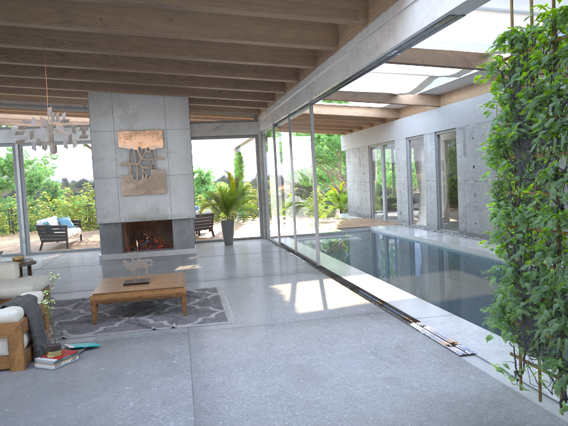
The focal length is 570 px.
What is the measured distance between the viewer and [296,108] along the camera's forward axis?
10010mm

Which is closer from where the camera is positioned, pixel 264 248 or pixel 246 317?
pixel 246 317

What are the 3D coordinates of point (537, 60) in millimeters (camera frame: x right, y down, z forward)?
(1434, -863, 3193)

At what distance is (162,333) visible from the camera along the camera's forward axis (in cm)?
582

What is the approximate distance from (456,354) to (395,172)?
12.5 m

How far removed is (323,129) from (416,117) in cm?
604

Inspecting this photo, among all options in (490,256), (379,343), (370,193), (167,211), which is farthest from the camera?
(370,193)

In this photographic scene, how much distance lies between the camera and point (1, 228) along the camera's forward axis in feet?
44.4

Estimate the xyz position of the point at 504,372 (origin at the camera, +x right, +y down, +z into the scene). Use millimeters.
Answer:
(1647, 1194, 4215)

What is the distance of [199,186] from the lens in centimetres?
1435

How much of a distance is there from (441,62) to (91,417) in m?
7.93

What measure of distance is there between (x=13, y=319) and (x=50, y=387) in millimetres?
800

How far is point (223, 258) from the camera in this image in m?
11.2

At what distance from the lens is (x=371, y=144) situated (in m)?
18.8

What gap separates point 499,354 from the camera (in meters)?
4.59

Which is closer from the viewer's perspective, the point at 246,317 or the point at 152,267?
the point at 246,317

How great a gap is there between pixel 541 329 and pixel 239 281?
5682mm

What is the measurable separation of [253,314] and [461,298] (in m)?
2.58

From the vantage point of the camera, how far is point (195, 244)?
14121 mm

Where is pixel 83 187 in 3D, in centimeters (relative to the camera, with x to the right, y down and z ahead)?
(-488, -62, 1383)

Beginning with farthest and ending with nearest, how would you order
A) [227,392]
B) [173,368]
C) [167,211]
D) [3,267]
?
[167,211] → [3,267] → [173,368] → [227,392]

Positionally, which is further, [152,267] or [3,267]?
[152,267]

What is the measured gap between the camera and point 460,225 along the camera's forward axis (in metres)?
13.1
